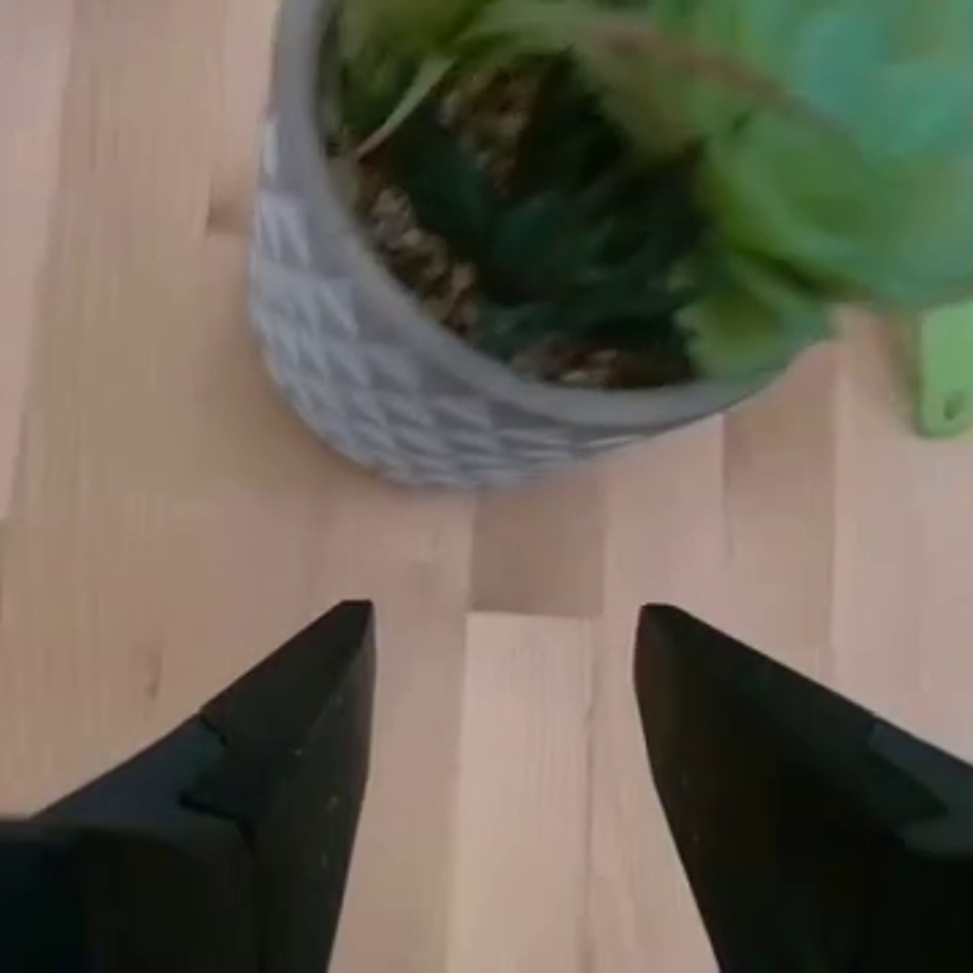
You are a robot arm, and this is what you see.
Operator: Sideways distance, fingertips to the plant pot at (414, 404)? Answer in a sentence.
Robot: The arm's lateral step to align the jaws with the plant pot at (414, 404) is 13 mm to the left.
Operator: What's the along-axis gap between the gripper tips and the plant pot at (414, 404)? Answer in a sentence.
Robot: Ignoring sideways offset, the plant pot at (414, 404) is ahead of the fingertips along the approach axis by 85 mm.
